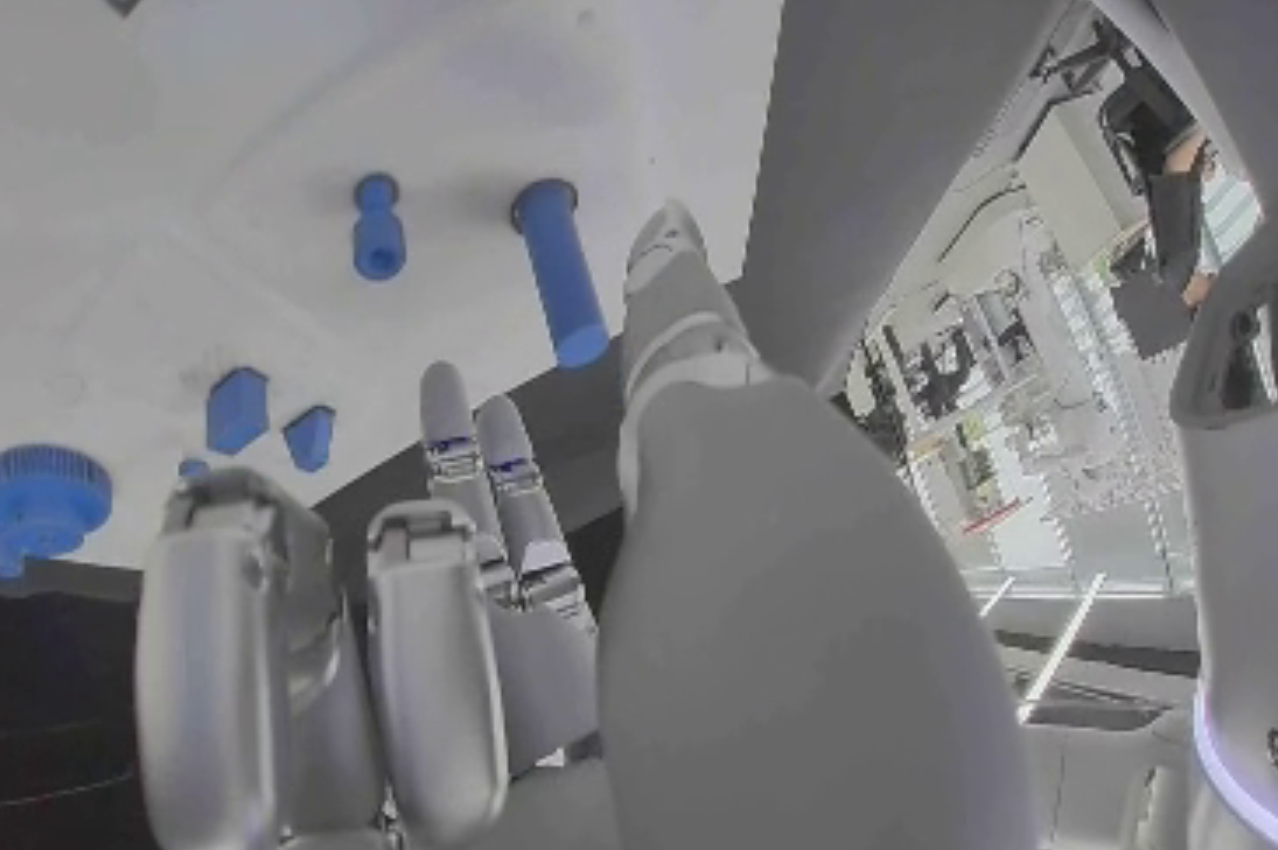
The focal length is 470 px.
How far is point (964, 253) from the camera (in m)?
2.684
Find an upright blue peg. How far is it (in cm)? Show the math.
Pixel: (554, 267)
Edges: (539, 184), (580, 364)
Apparent size = √((580 - 539)² + (364 - 184)²) = 185 px
True size ≈ 4.8 cm
Depth = focal length × true size / apparent size = 470 × 4.8 / 185 = 12.2 cm
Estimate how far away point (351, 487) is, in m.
0.257
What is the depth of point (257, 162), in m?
0.081
